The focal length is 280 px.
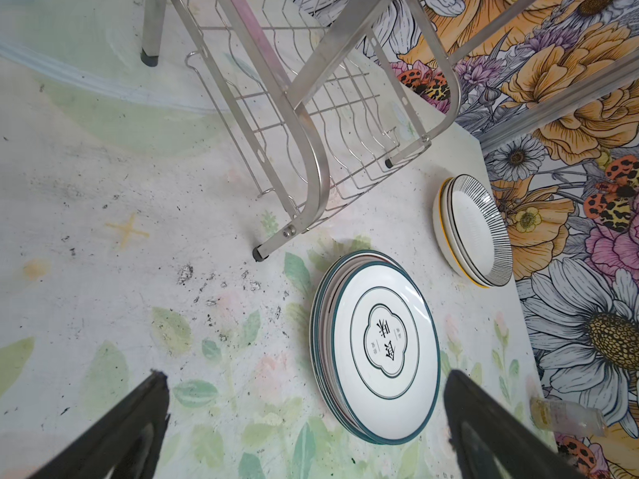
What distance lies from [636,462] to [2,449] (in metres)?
0.920

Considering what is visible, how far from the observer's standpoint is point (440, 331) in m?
0.465

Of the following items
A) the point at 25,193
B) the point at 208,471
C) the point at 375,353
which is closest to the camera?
the point at 25,193

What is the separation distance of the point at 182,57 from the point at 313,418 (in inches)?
15.74

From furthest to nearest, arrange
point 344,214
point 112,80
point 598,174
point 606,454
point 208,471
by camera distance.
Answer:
point 598,174 > point 606,454 > point 344,214 > point 112,80 > point 208,471

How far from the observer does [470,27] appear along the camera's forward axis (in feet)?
1.763

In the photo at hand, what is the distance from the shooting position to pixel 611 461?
58.9 cm

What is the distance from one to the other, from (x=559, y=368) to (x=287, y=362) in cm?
70.0

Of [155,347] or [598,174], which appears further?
[598,174]

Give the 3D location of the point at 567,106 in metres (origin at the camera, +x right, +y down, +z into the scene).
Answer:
(0.610, -0.306, 0.705)

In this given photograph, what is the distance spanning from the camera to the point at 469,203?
585 millimetres

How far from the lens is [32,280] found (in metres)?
0.193

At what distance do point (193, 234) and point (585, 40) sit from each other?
0.826m

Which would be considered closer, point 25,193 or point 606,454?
point 25,193

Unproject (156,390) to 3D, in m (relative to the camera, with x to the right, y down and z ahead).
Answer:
(-0.049, 0.042, 0.084)

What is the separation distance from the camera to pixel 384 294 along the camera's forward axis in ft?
1.202

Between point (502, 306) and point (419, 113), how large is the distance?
0.431 meters

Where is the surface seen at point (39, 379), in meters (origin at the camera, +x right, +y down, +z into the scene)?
(-0.188, 0.088, 0.184)

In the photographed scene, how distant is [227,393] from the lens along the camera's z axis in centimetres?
25.2

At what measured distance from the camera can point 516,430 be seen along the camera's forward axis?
0.072 metres

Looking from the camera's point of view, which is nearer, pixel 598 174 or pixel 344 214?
pixel 344 214

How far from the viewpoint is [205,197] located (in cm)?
28.5

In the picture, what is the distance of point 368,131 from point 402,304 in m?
0.286
